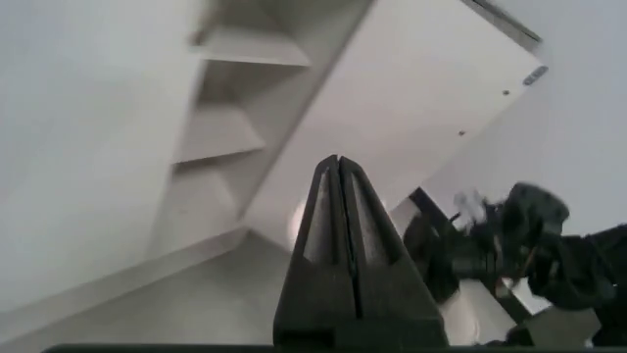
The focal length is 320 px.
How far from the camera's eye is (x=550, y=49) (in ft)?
3.302

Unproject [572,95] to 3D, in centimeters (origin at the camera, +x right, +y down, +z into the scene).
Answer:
(83.1, -27.3, 99.9)

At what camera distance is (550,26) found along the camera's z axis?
3.254ft

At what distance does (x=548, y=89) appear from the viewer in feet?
3.399

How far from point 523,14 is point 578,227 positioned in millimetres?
735

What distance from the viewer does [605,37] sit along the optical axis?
2.999 ft

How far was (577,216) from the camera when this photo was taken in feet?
3.486

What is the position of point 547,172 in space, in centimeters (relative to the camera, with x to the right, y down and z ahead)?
(82.2, -3.3, 109.9)

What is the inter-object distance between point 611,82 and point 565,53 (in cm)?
15.3

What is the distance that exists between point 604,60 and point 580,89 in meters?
0.093

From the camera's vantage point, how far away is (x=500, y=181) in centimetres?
120.8

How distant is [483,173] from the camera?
1240mm

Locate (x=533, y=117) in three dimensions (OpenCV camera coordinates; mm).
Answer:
(763, -221, 1083)

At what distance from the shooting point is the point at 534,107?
1.074m

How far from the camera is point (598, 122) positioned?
0.976 metres
